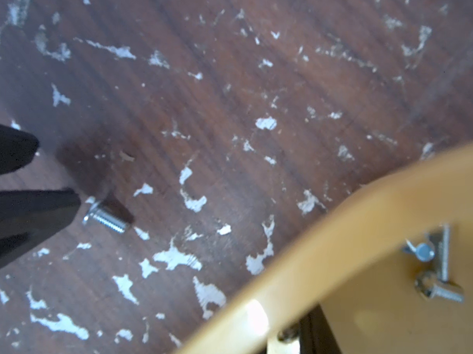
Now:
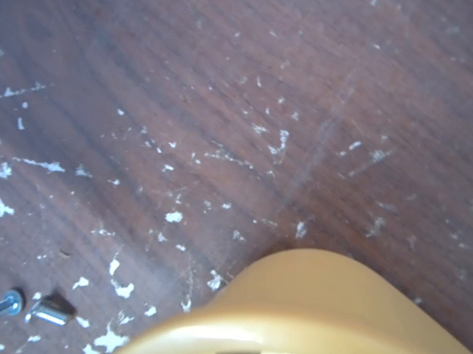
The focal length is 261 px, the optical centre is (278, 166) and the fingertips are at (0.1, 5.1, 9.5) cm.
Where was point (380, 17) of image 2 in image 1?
out of view
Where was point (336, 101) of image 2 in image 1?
out of view
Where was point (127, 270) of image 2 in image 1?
[201, 180]
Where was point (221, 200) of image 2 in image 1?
[329, 108]
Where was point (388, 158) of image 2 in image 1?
out of view
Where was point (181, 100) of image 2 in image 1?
out of view
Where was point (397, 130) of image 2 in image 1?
out of view
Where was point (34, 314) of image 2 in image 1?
[94, 218]
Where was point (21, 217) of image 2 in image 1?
[79, 109]
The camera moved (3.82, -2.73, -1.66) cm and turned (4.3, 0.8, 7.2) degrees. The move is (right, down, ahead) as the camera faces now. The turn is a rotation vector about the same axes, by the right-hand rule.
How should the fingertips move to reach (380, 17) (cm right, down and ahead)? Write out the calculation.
In image 1: out of view, so can't triangulate
Estimated depth ≈ 9.4 cm
Right of the camera ≈ 3.7 cm
Down from the camera ≈ -5.0 cm
From the fingertips = (right, down, depth) - fingertips = (3.7, -5.0, 9.4) - (0.1, 5.1, 9.5) = (3.6, -10.1, -0.1) cm
Would closing now pinch that exact spot? no
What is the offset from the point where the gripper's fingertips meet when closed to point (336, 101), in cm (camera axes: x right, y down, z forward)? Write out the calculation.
In image 1: out of view, so can't triangulate
Estimated depth ≈ 9.9 cm
Right of the camera ≈ 2.2 cm
Down from the camera ≈ -2.3 cm
From the fingertips = (right, down, depth) - fingertips = (2.2, -2.3, 9.9) - (0.1, 5.1, 9.5) = (2.1, -7.4, 0.4) cm
Would closing now pinch that exact spot? no
